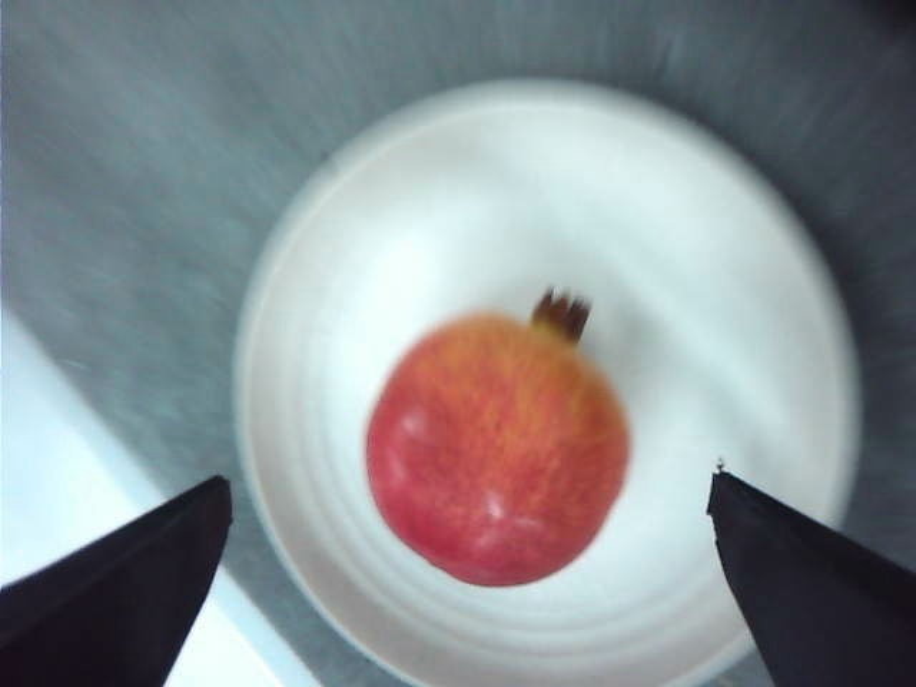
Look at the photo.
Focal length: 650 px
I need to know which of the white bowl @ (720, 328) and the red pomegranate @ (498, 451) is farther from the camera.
white bowl
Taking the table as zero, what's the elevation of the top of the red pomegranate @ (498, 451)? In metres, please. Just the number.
0.079
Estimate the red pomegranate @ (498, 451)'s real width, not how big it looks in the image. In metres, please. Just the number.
0.069
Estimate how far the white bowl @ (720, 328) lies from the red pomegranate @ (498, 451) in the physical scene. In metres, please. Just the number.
0.092
